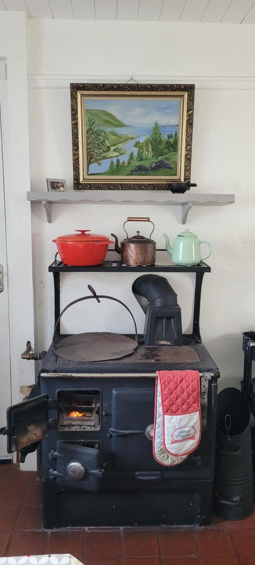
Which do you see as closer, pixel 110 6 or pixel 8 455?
pixel 110 6

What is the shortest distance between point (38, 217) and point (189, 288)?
2.81 feet

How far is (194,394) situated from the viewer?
5.73 feet

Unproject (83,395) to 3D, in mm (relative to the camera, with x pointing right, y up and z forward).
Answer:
(-189, -489, 1835)

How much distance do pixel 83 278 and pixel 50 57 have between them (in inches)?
41.9

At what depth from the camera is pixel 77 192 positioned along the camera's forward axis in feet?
6.18

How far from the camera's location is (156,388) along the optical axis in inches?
68.4

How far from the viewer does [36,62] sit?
2002mm

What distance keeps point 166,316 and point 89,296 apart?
37 cm

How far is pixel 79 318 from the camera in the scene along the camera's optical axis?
2.21 m

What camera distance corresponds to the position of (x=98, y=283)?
2.19 m

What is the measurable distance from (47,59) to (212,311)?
58.3 inches

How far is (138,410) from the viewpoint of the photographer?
1.77 meters

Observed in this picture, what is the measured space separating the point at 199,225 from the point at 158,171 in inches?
13.5

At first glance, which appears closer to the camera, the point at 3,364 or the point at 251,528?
the point at 251,528

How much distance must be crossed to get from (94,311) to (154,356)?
0.46 m

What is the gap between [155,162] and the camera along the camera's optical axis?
6.75 ft

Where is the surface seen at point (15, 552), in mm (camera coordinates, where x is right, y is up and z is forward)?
(-453, -1088, 1709)

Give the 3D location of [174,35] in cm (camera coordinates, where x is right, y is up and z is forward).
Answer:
(22, 117, 201)

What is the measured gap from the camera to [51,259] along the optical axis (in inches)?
85.3

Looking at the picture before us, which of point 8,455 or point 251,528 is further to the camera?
point 8,455
